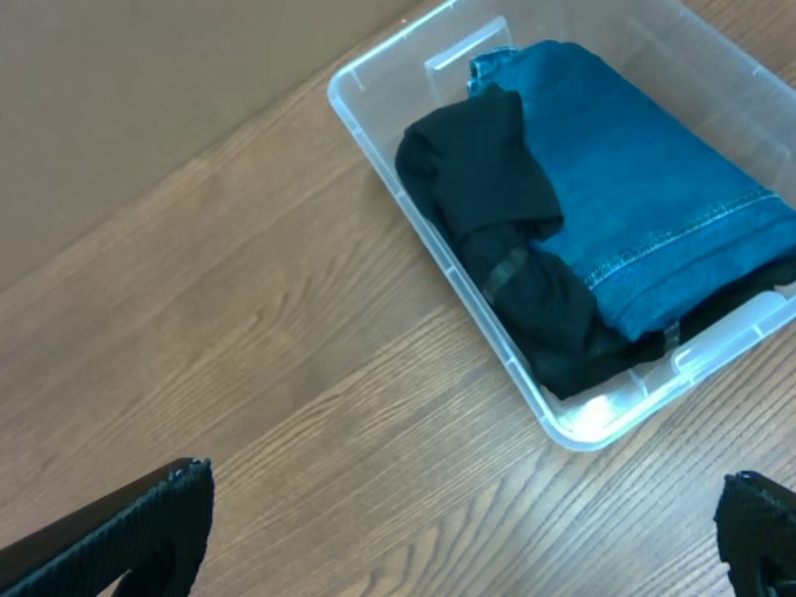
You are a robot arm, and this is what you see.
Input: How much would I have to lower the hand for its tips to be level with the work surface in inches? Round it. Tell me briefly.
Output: The tips are 15 inches up.
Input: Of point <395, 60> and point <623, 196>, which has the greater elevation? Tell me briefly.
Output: Point <395, 60> is higher.
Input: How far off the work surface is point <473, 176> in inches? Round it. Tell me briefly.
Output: Its height is 5 inches.
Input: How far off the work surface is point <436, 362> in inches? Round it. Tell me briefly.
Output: It's 0 inches up.
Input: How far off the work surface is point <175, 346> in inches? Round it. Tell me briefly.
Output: Its height is 0 inches.
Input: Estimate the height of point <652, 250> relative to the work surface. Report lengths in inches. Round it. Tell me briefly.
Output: Its height is 4 inches.
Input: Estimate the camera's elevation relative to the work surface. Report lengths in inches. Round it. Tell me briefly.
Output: It's 19 inches up.
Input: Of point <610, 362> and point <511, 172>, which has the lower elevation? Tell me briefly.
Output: It's point <610, 362>.
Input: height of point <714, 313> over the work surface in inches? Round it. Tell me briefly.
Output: It's 3 inches up.
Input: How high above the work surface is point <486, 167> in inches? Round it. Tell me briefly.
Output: Its height is 5 inches.
